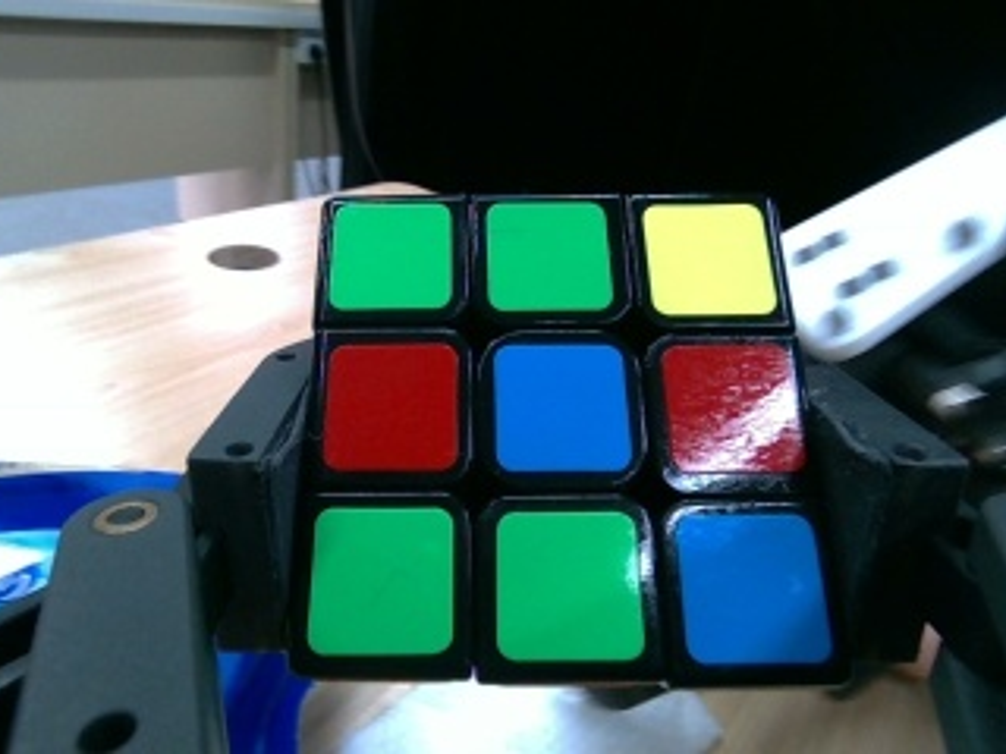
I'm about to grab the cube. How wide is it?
0.6 inches.
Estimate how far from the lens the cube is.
3.2 inches.
